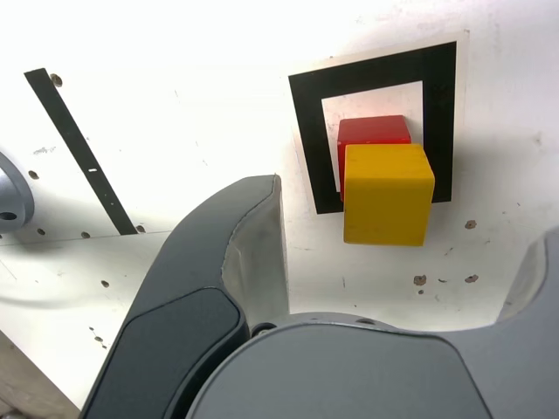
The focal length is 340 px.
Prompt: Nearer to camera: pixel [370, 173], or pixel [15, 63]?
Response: pixel [370, 173]

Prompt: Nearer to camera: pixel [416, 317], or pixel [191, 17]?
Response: pixel [191, 17]

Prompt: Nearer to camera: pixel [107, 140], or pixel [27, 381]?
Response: pixel [107, 140]

